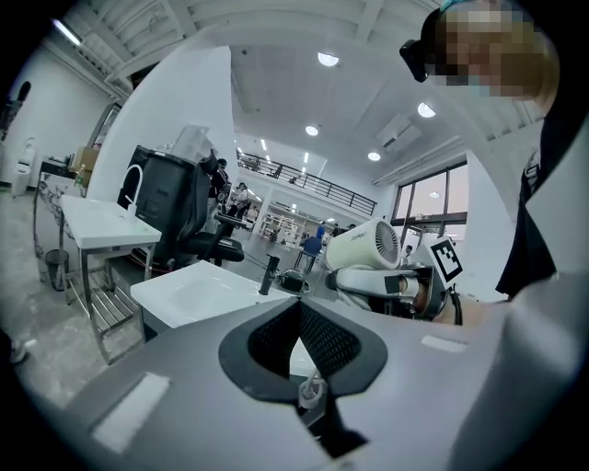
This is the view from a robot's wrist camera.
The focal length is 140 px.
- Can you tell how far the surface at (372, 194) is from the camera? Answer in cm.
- about 614.7cm
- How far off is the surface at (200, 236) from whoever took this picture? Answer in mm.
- about 1067mm
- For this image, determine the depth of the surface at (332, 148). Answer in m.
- about 5.486m
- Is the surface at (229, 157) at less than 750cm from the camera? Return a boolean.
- true
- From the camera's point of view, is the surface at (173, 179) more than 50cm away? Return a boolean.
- true
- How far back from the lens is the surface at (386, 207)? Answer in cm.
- about 539.9cm
